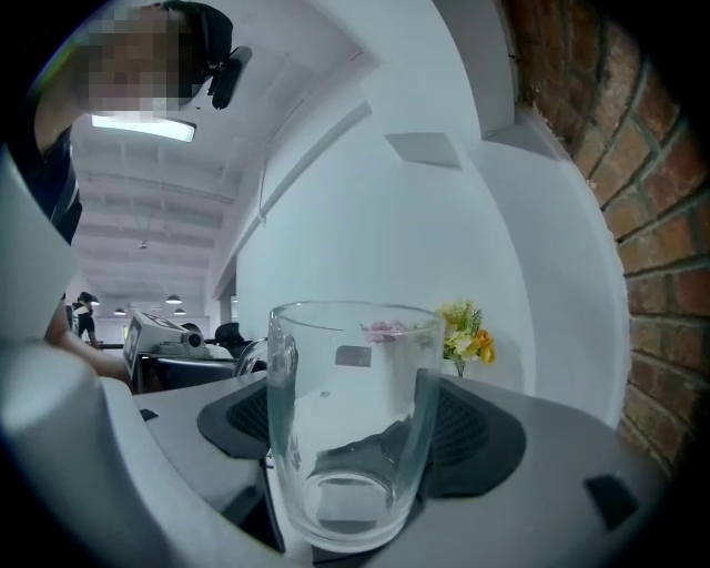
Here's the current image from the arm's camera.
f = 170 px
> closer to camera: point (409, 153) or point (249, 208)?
point (409, 153)
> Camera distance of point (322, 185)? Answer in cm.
around 82.7 centimeters
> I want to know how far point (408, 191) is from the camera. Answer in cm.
around 51.4 centimeters
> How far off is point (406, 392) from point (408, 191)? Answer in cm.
around 60.7 centimeters
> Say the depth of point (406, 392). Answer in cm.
around 6.0 centimeters
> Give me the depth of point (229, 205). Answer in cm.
around 247.0 centimeters
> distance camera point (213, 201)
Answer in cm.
around 235.3 centimeters
